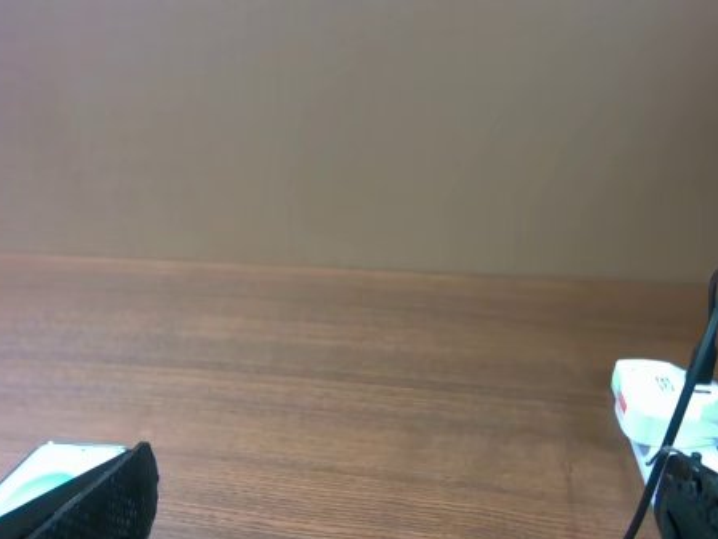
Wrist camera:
L/R of the phone at x=58, y=462 w.r.t. gripper: left
axial distance tip to the phone at x=58, y=462: 0.188 m
